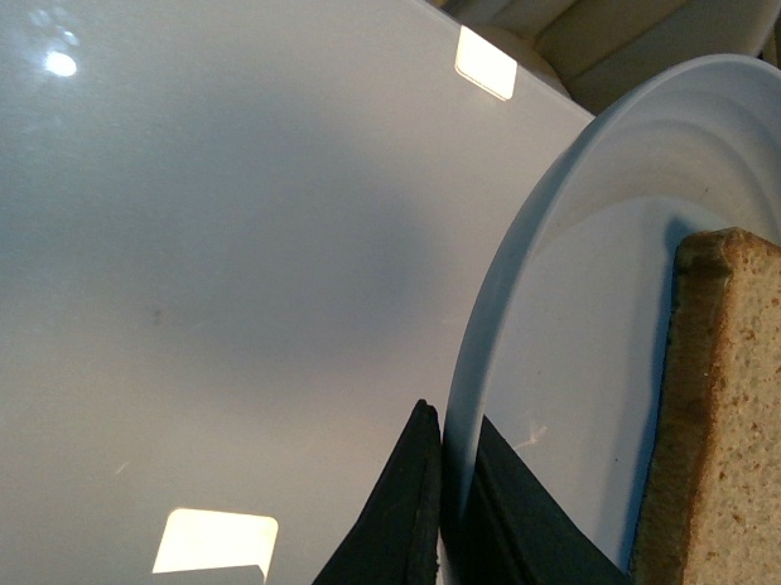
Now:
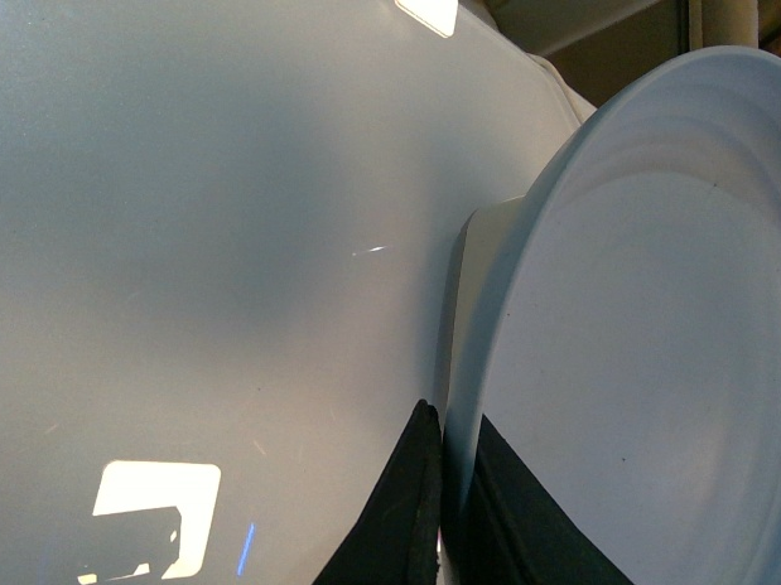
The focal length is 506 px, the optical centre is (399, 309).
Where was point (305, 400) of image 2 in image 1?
hidden
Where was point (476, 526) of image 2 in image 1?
on the gripper
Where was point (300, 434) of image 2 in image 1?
hidden
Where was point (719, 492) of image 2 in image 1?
out of view
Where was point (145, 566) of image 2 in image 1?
out of view
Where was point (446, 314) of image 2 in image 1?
hidden
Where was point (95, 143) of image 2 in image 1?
[247, 232]
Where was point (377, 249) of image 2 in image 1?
hidden
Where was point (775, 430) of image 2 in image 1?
out of view
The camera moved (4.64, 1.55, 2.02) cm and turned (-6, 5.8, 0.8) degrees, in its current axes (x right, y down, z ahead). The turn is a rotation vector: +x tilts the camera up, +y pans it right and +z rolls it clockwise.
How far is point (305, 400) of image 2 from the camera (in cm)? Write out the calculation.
Match in image 1: hidden, so can't triangulate
Depth by eye ≈ 37.5 cm
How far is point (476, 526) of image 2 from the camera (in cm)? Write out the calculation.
Match in image 1: it moves with the camera, so can't triangulate
Depth by eye ≈ 7.6 cm
